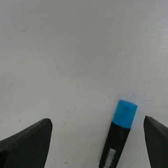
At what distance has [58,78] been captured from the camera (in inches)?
11.77

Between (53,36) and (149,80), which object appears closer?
(149,80)

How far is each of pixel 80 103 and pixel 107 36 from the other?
0.340 feet

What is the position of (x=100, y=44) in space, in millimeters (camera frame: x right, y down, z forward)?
(24, -55, 275)

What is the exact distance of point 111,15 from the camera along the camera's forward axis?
269 millimetres

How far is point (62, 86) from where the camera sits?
0.297m

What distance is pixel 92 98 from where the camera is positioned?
0.281 metres

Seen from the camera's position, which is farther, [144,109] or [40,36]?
[40,36]

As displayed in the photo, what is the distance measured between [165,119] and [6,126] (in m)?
0.254

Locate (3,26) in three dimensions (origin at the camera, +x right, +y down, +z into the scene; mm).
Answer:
(-129, -92, 331)

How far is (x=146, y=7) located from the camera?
0.252 m

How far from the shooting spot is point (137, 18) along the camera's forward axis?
0.256m

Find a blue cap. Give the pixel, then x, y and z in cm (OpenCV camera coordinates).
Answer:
(125, 113), at (5.4, 3.9, 25.0)

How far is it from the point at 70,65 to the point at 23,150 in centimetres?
20.1

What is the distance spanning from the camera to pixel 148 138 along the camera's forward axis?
130mm

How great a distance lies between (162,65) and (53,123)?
0.182 meters

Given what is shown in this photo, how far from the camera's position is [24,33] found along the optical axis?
1.041ft

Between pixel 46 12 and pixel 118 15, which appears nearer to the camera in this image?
pixel 118 15
